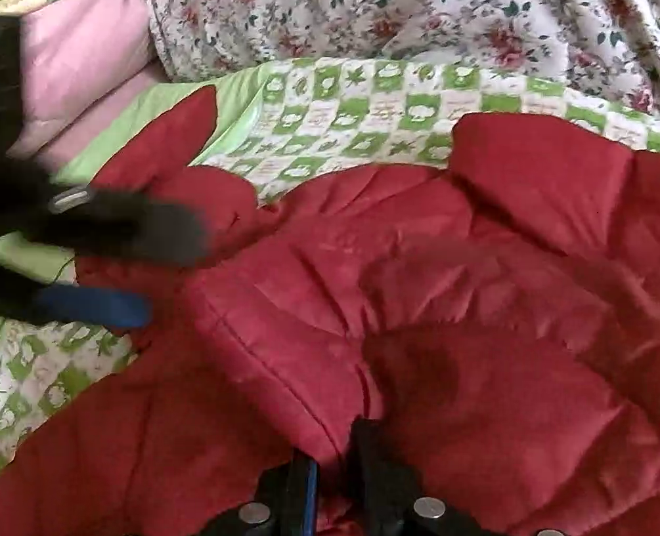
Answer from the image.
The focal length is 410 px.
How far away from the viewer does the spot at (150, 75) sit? 67.8 cm.
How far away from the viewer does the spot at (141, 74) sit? 66.4 cm.
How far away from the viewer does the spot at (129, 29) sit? 52.3 cm.
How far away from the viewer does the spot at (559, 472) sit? 9.5 cm.
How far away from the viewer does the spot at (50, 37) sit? 41.5 cm.
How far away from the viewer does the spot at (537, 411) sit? 10.8 cm.
